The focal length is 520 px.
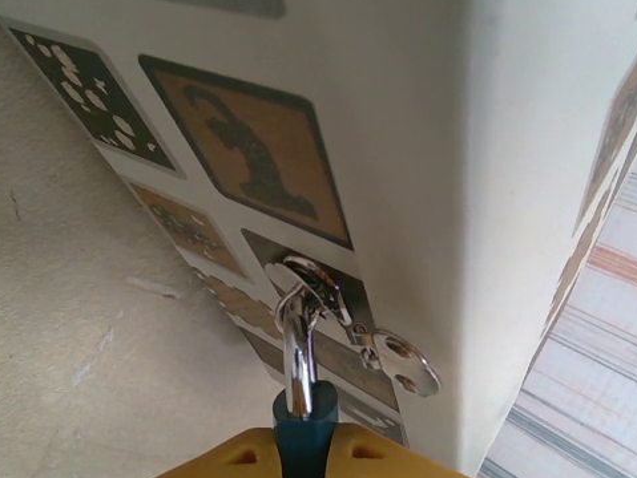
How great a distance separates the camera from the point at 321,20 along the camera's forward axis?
0.150 ft

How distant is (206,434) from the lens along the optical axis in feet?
0.695

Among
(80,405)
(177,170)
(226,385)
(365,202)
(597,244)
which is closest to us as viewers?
(365,202)

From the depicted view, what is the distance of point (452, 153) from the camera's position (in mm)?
50

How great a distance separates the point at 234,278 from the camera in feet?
0.388

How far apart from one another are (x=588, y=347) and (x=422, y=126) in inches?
26.71

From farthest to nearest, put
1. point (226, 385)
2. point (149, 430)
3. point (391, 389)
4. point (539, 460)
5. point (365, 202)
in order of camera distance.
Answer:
point (539, 460) → point (226, 385) → point (149, 430) → point (391, 389) → point (365, 202)

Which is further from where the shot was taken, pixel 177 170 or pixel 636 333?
pixel 636 333

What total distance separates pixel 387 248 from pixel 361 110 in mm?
22

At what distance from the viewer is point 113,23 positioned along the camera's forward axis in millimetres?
64

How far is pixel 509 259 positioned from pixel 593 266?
26.26 inches

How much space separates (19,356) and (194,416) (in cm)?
8.8

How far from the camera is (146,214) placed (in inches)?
5.47

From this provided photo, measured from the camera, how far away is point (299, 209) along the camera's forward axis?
73mm

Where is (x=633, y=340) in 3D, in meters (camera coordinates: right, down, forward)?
(0.373, 0.121, 0.617)

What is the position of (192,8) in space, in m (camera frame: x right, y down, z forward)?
(-0.013, -0.024, 0.054)

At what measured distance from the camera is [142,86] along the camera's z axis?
71mm

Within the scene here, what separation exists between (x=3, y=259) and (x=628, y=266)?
2.302 feet

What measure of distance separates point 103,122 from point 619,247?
2.309 ft

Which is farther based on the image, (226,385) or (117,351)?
(226,385)

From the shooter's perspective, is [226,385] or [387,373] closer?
[387,373]

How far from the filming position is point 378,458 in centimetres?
7.7

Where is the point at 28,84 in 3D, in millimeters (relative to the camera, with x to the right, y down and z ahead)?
(-58, -31, 102)
